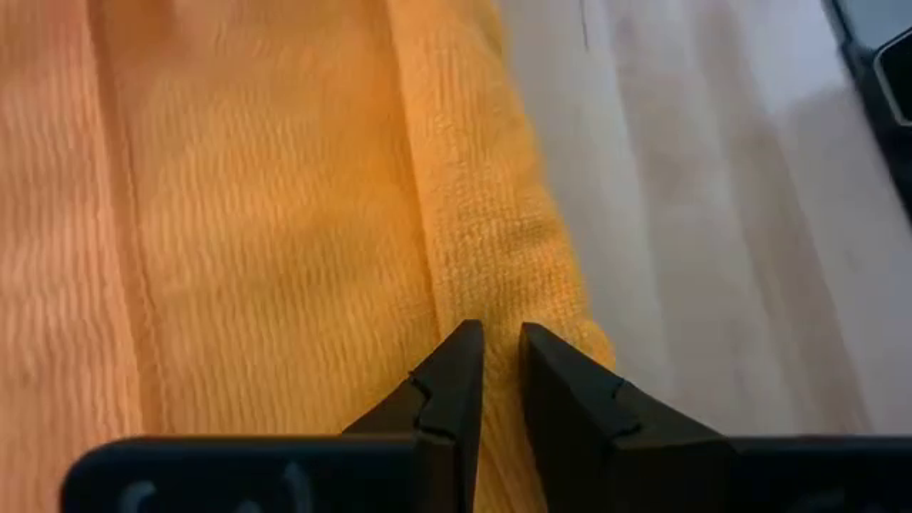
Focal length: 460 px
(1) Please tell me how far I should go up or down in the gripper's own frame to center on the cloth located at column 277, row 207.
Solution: 0.030 metres up
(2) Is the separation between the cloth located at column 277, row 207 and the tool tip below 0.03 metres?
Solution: no
